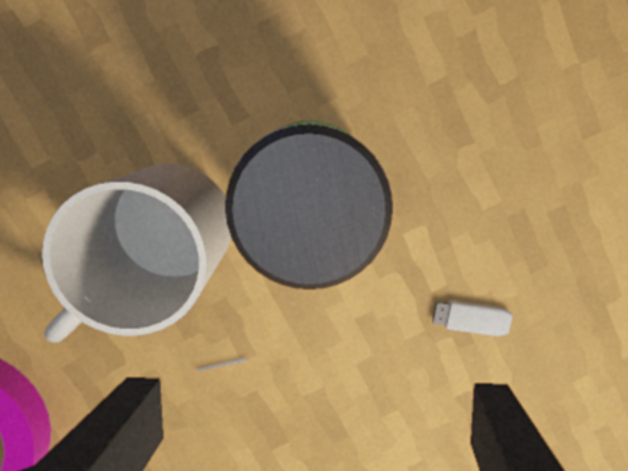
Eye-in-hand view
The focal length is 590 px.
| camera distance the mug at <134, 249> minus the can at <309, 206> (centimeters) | 11.3 |
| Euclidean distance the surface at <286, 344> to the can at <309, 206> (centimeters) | 15.5 |
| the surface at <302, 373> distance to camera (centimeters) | 39.3 |
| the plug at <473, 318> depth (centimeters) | 37.5 |
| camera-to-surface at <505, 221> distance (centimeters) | 37.2 |
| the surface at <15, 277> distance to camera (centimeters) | 37.9 |
